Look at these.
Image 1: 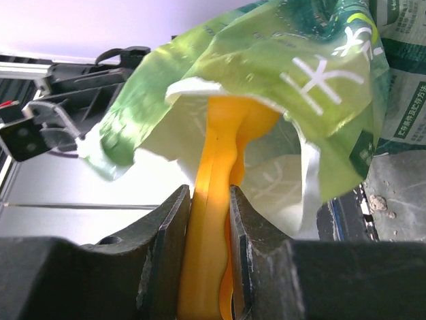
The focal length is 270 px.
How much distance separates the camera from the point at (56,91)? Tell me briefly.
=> 28 cm from the camera.
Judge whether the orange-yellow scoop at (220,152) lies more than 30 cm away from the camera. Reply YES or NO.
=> NO
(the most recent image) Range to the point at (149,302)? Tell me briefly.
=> Somewhere near 7 cm.
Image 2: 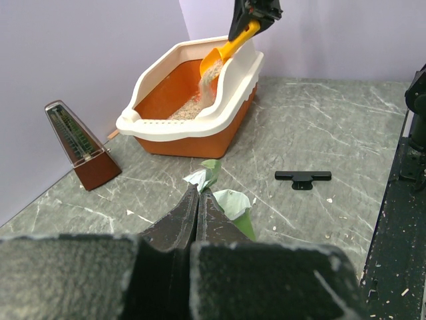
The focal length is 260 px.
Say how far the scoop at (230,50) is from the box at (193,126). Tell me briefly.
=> About 19 cm, straight-line.
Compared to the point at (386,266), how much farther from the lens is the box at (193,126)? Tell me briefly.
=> 17 cm farther.
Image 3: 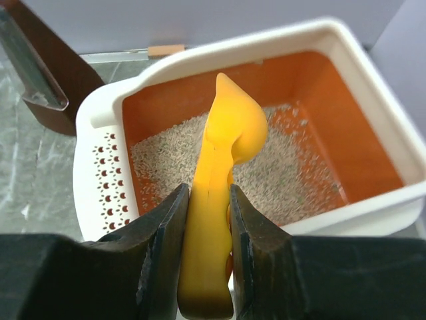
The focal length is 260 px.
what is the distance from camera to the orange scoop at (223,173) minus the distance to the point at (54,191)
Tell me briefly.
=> Estimated -26 cm.
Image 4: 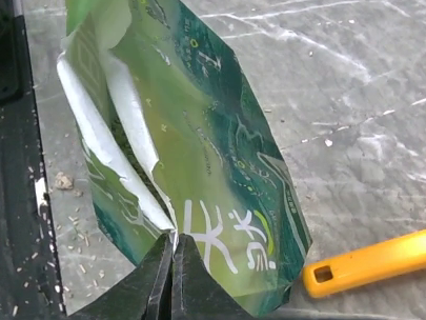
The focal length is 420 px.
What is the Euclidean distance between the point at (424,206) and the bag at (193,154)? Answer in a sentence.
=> That's roughly 23 cm.
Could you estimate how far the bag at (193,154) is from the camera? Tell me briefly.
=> Depth: 18 cm.
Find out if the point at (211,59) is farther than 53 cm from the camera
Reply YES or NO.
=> NO
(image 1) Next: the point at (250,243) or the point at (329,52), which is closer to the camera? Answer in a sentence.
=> The point at (250,243) is closest.
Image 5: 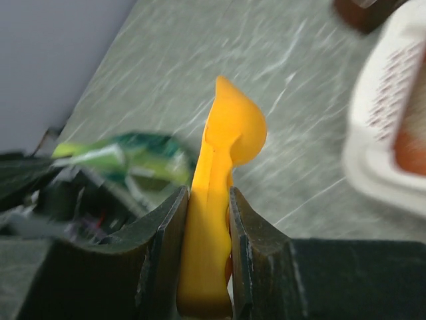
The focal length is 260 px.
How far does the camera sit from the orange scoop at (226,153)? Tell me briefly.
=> 17 cm.
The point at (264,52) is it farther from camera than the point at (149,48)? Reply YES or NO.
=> NO
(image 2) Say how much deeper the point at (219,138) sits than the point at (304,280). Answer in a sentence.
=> It's 52 cm deeper.
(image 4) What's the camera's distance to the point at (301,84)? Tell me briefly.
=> Looks like 39 cm.
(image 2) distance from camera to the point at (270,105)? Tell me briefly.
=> Approximately 71 cm.
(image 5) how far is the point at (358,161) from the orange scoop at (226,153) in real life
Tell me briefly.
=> 25 cm
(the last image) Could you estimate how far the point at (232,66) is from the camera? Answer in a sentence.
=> The depth is 57 cm.
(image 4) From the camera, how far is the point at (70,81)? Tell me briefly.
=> Approximately 14 cm.
